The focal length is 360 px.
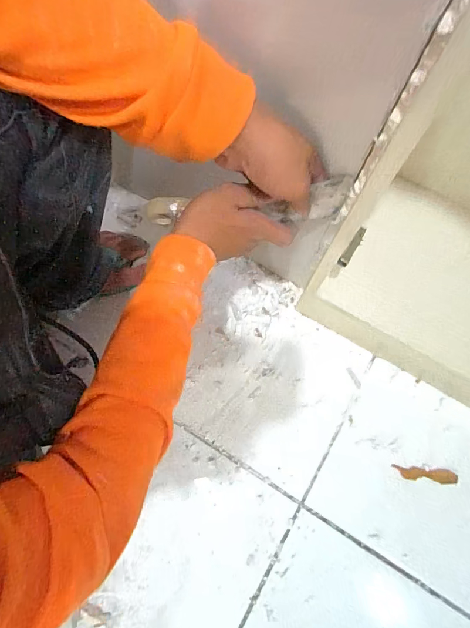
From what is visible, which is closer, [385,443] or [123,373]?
[123,373]

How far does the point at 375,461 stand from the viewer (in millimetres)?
526

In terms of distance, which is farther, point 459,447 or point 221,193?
point 459,447

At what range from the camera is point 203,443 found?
53.0 centimetres

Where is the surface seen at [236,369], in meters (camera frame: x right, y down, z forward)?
(0.001, 0.087, 0.560)

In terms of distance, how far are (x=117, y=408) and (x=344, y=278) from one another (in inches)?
14.02

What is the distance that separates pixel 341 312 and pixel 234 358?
17.9cm

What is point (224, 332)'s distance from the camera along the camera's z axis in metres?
0.576

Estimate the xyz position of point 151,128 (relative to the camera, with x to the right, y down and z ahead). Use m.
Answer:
(-0.060, -0.132, 0.249)

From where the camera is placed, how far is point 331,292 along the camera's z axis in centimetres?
49.7

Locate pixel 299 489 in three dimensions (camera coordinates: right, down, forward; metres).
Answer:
(0.091, 0.247, 0.511)

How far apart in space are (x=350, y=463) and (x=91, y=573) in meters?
0.398

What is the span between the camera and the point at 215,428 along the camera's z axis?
0.537 m

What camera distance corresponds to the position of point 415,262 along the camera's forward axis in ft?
1.668

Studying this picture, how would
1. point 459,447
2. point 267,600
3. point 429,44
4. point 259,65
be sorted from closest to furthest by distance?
point 429,44 → point 259,65 → point 267,600 → point 459,447

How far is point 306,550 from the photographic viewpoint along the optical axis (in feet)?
1.607

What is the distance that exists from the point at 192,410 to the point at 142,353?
27.7 cm

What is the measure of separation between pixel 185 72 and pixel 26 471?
0.921 ft

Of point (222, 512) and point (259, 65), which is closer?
point (259, 65)

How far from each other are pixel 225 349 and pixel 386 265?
0.889 ft

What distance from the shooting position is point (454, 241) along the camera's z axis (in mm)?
512

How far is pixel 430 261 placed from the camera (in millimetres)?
507

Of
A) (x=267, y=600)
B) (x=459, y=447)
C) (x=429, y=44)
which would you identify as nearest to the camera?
(x=429, y=44)
